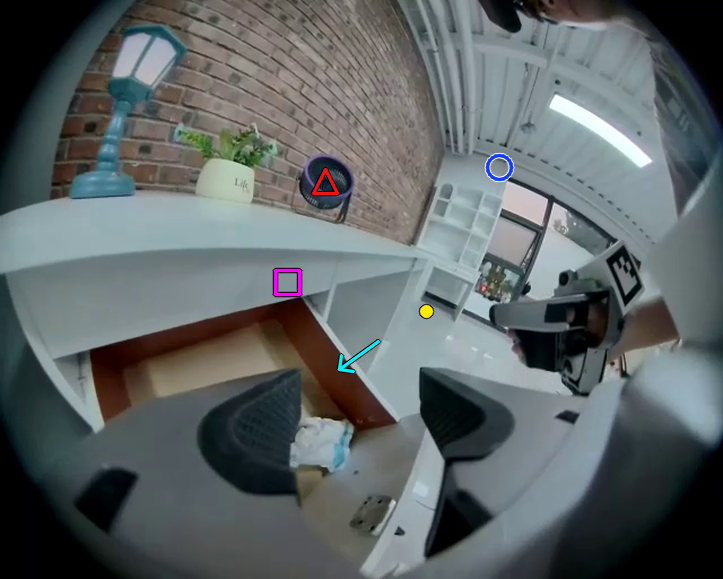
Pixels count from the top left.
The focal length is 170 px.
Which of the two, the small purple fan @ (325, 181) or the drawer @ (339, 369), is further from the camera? the small purple fan
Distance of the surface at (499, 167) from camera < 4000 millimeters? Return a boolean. true
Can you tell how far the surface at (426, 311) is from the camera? roughly 2260 millimeters
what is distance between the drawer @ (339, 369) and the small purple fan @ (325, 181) roughly 460 millimeters
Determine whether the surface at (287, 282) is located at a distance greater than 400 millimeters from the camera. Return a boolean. false
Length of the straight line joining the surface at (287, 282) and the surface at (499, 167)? roughly 3492 millimeters
